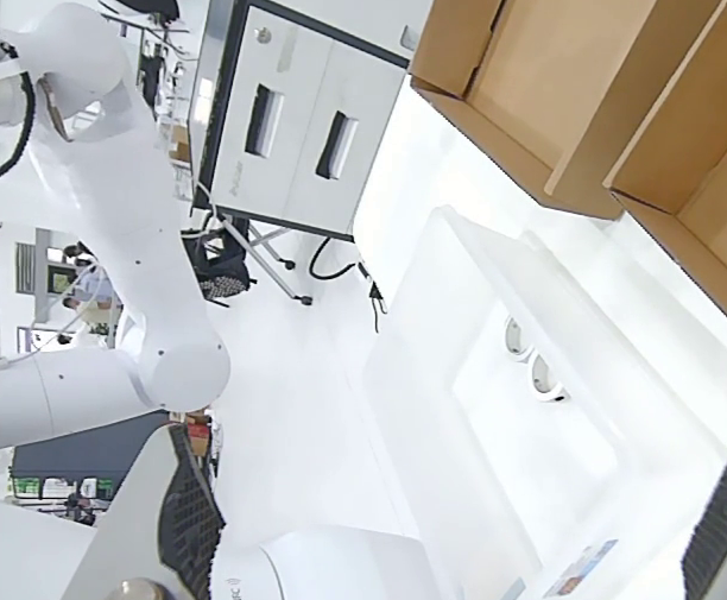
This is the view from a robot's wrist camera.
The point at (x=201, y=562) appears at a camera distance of ninety-nine millimetres.
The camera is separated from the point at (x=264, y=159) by one thousand ninety millimetres.
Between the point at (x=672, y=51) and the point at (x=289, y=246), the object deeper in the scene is the point at (x=289, y=246).
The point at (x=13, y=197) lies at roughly six thousand one hundred sixteen millimetres from the camera.
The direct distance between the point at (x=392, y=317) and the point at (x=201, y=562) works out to four hundred thirty-one millimetres.
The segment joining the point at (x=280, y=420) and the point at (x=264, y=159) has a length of two thousand three hundred thirty-four millimetres.
